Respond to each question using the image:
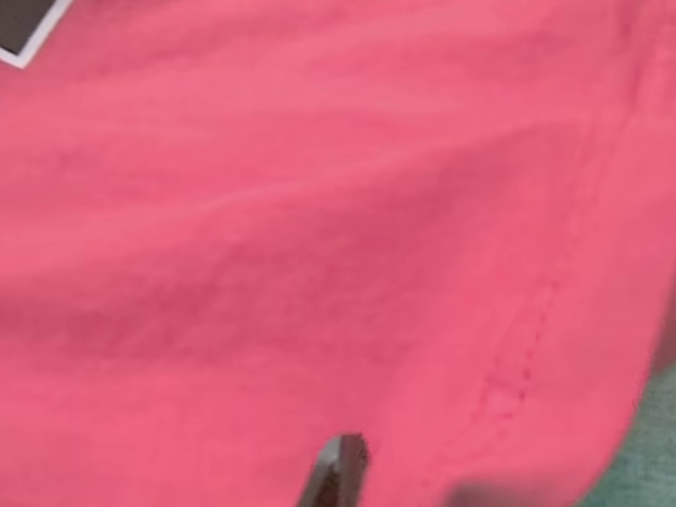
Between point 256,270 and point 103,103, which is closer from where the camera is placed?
point 256,270

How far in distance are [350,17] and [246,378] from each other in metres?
0.090

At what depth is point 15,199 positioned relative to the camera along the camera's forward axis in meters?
0.141

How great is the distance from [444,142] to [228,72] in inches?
2.20

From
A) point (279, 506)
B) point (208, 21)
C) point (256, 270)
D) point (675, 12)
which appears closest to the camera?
point (279, 506)

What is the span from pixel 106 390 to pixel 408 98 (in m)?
0.076

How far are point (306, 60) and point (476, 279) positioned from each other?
0.227 ft

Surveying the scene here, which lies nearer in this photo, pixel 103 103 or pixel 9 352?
pixel 9 352

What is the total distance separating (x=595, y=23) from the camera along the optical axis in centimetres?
14.7

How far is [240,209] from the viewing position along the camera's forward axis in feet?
0.404

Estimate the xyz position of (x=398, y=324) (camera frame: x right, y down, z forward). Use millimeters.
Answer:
(9, 10, 108)

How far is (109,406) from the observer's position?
0.108 m

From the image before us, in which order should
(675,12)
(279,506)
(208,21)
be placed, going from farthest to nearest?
(208,21) > (675,12) > (279,506)

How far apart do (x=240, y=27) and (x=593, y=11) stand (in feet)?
0.236

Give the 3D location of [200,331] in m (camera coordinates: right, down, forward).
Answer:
(-0.021, 0.012, 0.113)

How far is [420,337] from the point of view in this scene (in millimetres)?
105

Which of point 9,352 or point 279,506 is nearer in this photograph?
point 279,506

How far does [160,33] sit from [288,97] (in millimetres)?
39

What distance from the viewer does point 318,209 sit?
4.70 inches

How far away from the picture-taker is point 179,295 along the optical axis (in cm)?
11.6

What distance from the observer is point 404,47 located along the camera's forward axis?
0.154 m

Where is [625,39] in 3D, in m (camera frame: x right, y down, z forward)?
(0.053, -0.039, 0.143)

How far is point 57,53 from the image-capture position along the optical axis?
6.66 inches
